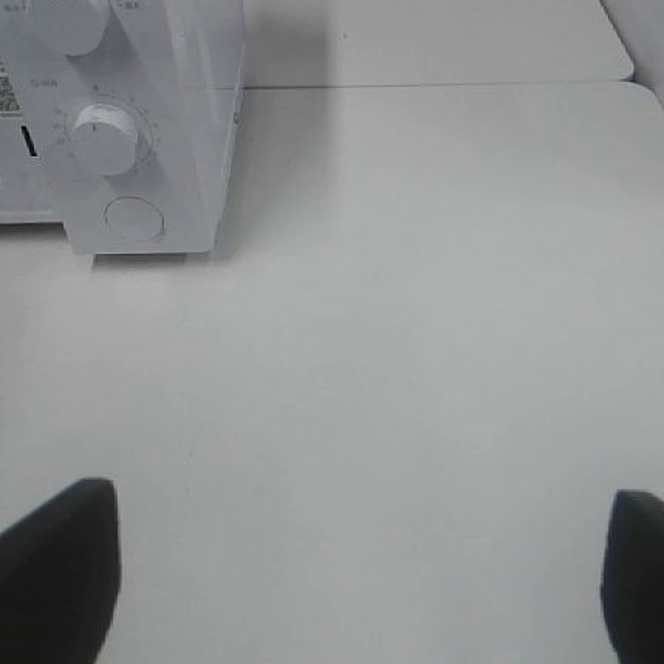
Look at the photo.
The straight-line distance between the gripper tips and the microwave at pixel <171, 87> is 37.3 centimetres.
